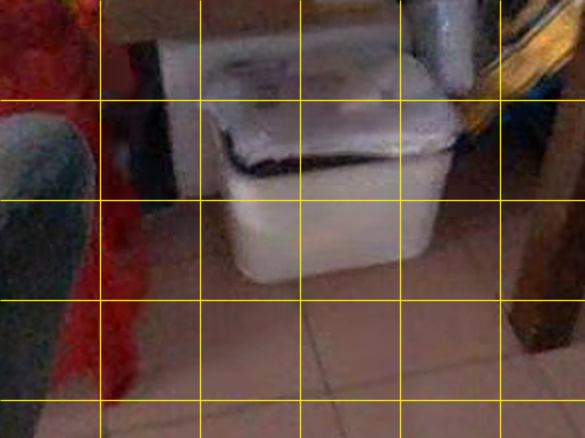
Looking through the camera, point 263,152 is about 101.3 centimetres away.
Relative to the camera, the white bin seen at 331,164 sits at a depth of 105.8 centimetres.
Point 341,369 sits 106.1 centimetres from the camera.
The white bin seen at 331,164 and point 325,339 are 23.4 centimetres apart.
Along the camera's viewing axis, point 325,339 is 109.5 centimetres out.
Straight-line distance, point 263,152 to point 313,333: 25.9 centimetres.
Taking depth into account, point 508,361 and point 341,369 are 21.9 centimetres apart.
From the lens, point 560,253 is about 95.2 centimetres away.
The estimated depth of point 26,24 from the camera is 83.2 centimetres.
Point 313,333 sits 110.0 centimetres from the camera.
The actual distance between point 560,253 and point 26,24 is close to 65.5 centimetres.
